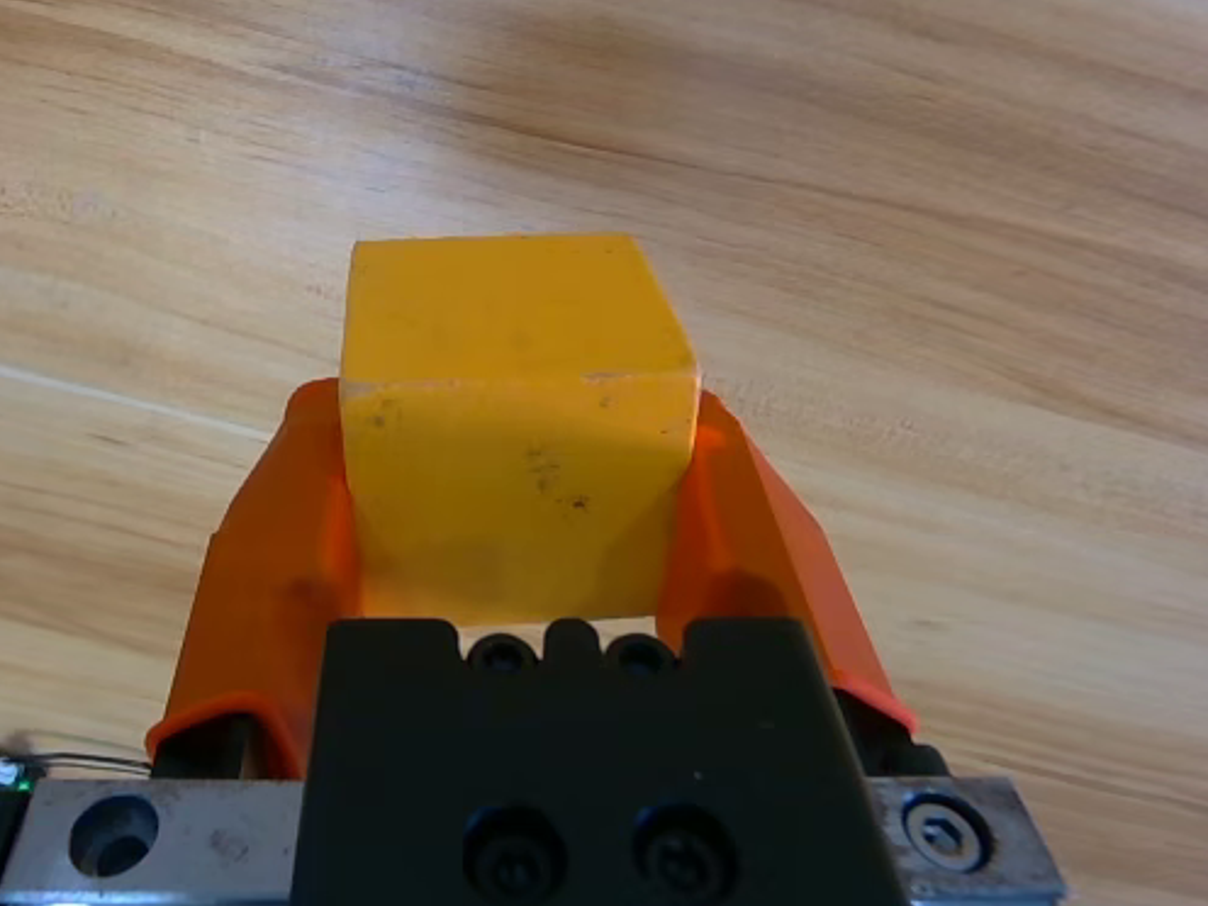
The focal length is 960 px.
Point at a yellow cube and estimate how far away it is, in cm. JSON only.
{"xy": [519, 386], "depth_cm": 11.7}
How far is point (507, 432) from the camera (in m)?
0.120
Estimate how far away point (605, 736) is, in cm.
7.4
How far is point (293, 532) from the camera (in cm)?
11.2
